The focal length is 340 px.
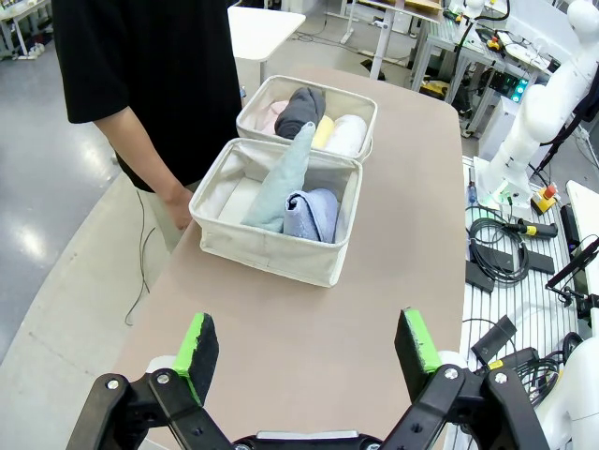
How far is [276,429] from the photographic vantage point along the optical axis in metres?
0.48

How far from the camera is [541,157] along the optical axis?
194.6 cm

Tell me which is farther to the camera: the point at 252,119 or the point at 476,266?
the point at 476,266

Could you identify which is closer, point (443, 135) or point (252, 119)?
point (252, 119)

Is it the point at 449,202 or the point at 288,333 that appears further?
the point at 449,202

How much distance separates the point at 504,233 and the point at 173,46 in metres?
1.02

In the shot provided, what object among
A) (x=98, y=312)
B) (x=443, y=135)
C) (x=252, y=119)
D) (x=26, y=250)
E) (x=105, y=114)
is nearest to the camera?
(x=105, y=114)

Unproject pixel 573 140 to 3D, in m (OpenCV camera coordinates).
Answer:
(2.918, -0.940, 2.664)

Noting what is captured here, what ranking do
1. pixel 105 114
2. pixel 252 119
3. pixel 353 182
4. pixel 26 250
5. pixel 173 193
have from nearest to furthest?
pixel 105 114 → pixel 353 182 → pixel 173 193 → pixel 252 119 → pixel 26 250

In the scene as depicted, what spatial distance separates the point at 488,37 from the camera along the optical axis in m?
1.90

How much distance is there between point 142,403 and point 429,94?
2714 mm

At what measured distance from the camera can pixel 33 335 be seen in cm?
127.5

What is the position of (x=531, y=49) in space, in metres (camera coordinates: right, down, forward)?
(1.719, -1.324, 1.827)

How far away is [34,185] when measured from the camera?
1.82 m

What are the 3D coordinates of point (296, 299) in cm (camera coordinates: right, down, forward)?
(-0.4, 13.0, 61.6)

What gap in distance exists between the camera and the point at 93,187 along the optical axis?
6.031 ft

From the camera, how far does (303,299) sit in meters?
0.62

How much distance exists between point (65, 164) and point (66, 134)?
371mm

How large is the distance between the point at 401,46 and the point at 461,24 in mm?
1430

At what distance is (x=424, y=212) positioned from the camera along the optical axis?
0.76m

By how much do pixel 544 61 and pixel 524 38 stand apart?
0.26 m

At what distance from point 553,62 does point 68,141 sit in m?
3.61

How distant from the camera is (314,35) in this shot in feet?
10.62
